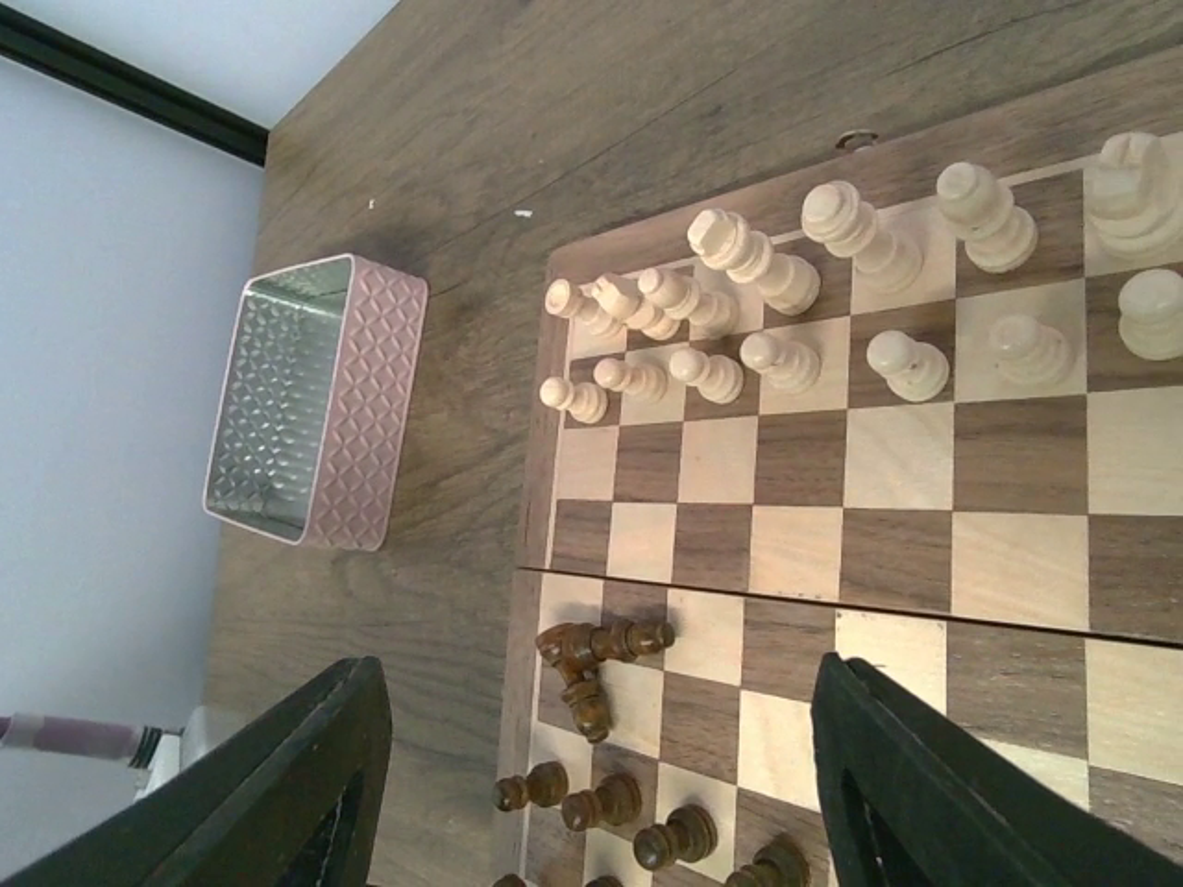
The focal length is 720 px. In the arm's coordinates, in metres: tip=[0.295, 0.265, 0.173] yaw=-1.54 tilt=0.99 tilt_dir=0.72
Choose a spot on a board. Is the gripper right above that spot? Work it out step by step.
Board: at (987, 531)
Where the gripper would land: (952, 675)
Offset right in the image ≈ 0.013 m
Offset up in the image ≈ 0.036 m
Image right, in the arm's axes = (cos(yaw), sin(yaw)) = (cos(-1.54), sin(-1.54)) = (0.031, -1.000)
Image up, in the arm's axes = (-sin(yaw), cos(yaw)) = (1.000, 0.031)
Move = offset right × image right + offset up × image up = 0.013 × (0.031, -1.000) + 0.036 × (1.000, 0.031) = (0.036, -0.012) m
New position = tip + move = (0.295, 0.265) + (0.036, -0.012) = (0.331, 0.253) m
Distance to move = √(0.036² + (-0.012)²) = 0.038 m
Lined up (within 0.02 m)? 0.038 ≥ 0.02, so no
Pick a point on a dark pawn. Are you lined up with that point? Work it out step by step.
Dark pawn: at (614, 802)
Where the gripper would land: (952, 675)
Offset right in the image ≈ -0.109 m
Offset up in the image ≈ -0.045 m
Image right, in the arm's axes = (cos(yaw), sin(yaw)) = (cos(-1.54), sin(-1.54)) = (0.031, -1.000)
Image up, in the arm's axes = (-sin(yaw), cos(yaw)) = (1.000, 0.031)
Move = offset right × image right + offset up × image up = -0.109 × (0.031, -1.000) + (-0.045) × (1.000, 0.031) = (-0.048, 0.108) m
New position = tip + move = (0.295, 0.265) + (-0.048, 0.108) = (0.247, 0.373) m
Distance to move = √((-0.048)² + 0.108²) = 0.118 m
Lined up (within 0.02 m)? 0.118 ≥ 0.02, so no
